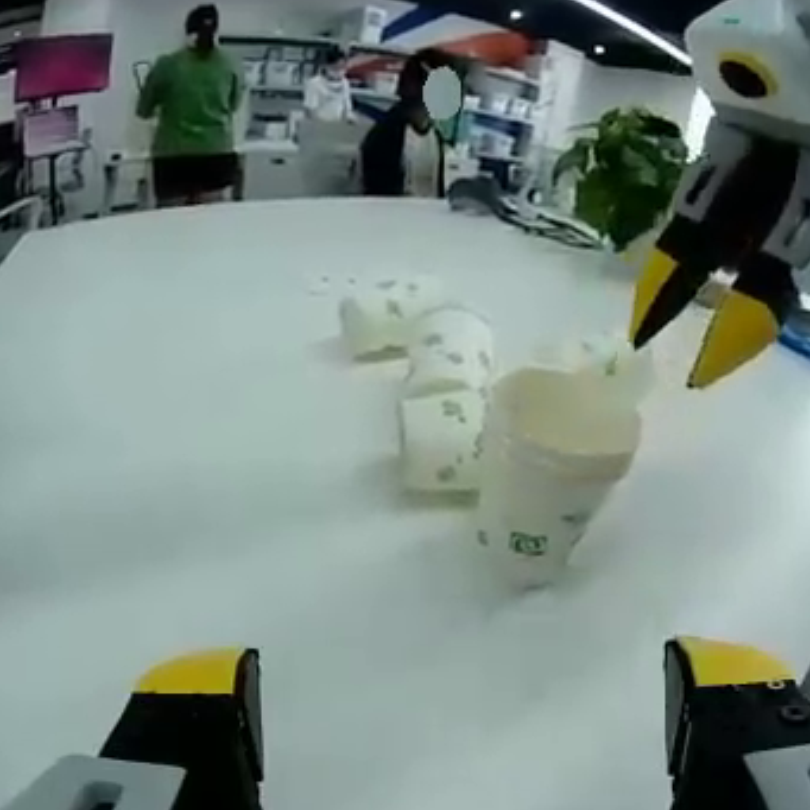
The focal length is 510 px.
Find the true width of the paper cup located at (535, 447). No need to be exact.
6 centimeters
